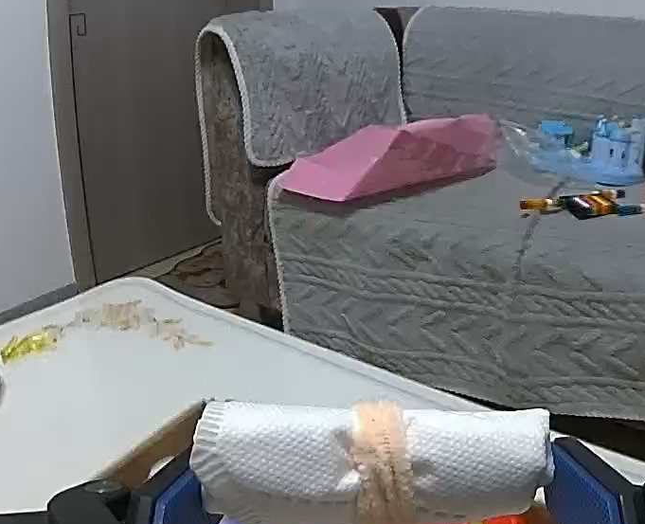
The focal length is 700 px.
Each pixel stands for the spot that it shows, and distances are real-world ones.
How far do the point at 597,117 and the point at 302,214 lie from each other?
27.79 inches

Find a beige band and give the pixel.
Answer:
(370, 468)

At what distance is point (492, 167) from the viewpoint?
1.444 meters

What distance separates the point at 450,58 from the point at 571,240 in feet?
2.532

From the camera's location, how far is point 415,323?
4.334 ft

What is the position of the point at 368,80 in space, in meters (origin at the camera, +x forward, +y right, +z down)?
(1.710, 0.110, -0.449)

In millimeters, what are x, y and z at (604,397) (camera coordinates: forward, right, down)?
(1102, 468, 225)

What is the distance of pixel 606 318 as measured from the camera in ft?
3.495

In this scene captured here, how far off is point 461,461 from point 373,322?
1271mm

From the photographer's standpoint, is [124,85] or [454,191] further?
[124,85]

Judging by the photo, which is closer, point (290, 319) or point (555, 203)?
point (555, 203)

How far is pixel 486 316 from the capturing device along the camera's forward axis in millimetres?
1212

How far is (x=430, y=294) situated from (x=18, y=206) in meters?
1.054

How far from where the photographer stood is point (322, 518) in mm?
123

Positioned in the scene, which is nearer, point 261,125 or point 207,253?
point 261,125

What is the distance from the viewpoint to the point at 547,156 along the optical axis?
4.675ft

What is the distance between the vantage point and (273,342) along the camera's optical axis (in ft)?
2.175

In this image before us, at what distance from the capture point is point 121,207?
2026mm
